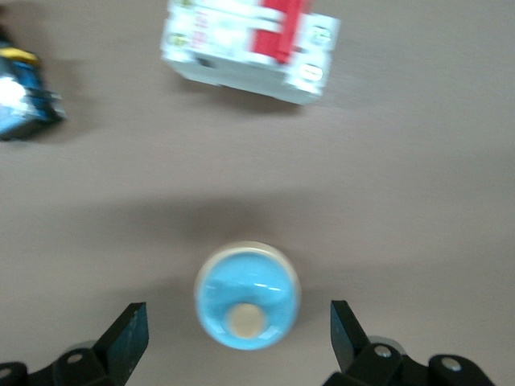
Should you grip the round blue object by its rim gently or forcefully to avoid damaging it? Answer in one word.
Gently
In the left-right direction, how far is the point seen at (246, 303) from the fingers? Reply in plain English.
To line the gripper up with the point seen at (246, 303), it needs to move 4 mm to the right.
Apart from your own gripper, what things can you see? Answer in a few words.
Round blue object, white-and-red box, dark blue item
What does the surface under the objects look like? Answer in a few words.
Plain, smooth, greyish-beige surface
